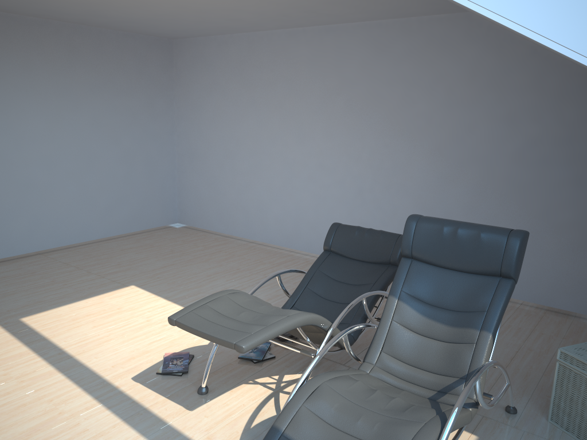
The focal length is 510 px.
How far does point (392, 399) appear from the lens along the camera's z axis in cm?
256

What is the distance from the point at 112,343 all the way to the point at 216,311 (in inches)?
60.1

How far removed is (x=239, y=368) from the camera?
384 cm

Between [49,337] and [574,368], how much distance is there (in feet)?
12.9

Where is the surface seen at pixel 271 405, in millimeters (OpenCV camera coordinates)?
(-146, 1226, 3360)

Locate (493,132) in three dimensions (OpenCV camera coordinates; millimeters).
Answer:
(2049, -894, 5200)

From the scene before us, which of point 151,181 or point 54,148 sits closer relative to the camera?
point 54,148

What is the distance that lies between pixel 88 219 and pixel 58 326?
2.91m

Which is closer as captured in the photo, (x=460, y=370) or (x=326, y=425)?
(x=326, y=425)

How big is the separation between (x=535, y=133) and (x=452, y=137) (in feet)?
2.73

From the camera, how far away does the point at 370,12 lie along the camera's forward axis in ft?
17.5

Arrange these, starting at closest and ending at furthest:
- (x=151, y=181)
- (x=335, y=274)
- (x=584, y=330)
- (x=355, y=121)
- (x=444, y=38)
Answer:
(x=335, y=274) < (x=584, y=330) < (x=444, y=38) < (x=355, y=121) < (x=151, y=181)

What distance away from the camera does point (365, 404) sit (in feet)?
8.14

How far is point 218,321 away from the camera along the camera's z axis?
2.99 m

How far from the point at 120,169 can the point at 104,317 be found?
3260mm

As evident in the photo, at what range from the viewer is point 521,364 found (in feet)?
13.2

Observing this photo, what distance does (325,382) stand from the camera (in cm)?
262

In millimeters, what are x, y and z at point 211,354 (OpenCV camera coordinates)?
(-563, 927, 3506)

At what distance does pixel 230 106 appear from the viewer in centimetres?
732

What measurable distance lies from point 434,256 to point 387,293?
698 mm

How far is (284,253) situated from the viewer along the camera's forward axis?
6945 millimetres

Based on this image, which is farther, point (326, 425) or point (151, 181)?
point (151, 181)

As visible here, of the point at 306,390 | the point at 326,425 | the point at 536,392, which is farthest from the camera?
the point at 536,392
